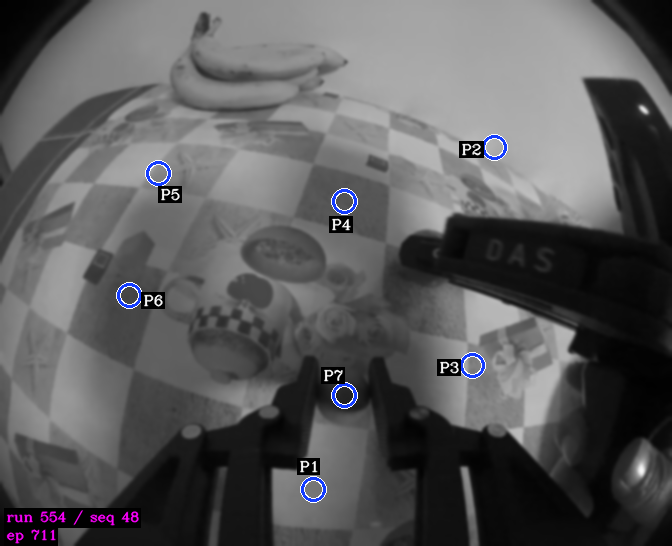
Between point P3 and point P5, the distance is 27.9 cm.
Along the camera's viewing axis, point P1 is 10.3 cm out.
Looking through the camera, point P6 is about 11.6 cm away.
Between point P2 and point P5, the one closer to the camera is point P5.
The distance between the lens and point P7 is 10.6 cm.
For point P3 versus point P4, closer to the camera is point P3.
